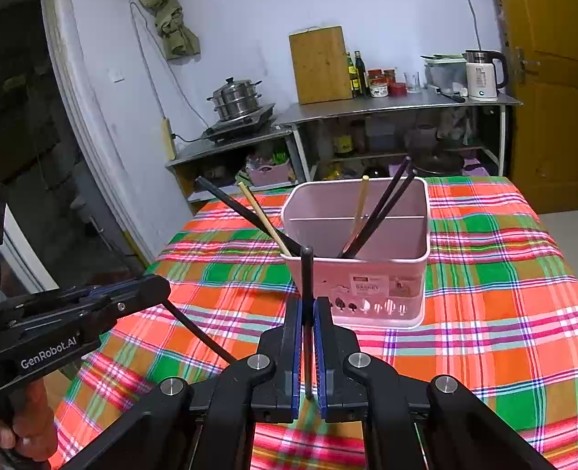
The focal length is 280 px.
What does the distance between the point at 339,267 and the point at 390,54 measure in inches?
59.75

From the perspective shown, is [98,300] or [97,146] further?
[97,146]

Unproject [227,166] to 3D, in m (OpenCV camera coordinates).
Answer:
(-0.354, -0.388, 1.537)

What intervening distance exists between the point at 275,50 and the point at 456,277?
1.59 m

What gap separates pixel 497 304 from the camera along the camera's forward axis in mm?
254

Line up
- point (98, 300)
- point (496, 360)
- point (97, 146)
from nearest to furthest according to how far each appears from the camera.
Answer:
point (98, 300) → point (496, 360) → point (97, 146)

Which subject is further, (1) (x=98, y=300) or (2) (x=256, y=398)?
(1) (x=98, y=300)

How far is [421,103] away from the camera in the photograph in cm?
102.1

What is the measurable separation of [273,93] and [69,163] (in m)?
1.88

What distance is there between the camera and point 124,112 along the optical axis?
43.85 inches

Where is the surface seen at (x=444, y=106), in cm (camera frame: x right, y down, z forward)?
(65.5, -55.1, 96.7)

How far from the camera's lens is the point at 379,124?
1.41 m

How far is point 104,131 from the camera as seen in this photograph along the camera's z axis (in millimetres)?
1045

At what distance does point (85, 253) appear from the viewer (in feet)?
7.53

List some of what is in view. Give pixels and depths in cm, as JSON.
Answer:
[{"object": "pink divided utensil holder", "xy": [379, 281], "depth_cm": 25.4}]

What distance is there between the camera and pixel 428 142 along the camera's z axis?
1345mm

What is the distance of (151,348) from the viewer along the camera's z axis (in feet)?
1.17

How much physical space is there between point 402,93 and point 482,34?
691 mm
